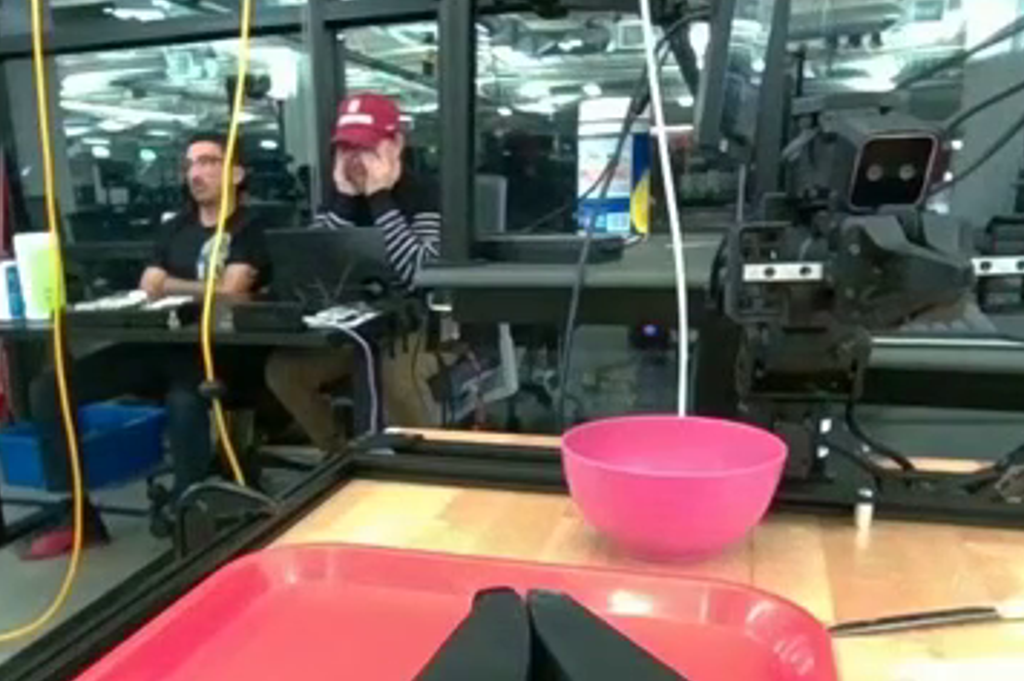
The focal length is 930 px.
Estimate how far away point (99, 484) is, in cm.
311.6
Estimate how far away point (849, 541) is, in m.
0.67
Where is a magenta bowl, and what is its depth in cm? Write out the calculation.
Pixel: (671, 478)
Edge pixels: (570, 488), (775, 488)
Size in the image = 775 - 570 = 205 px
Actual size ≈ 13.1 cm
Depth = focal length × actual size / size in the image = 930 × 13.1 / 205 = 59.4 cm
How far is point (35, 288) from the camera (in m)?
2.38
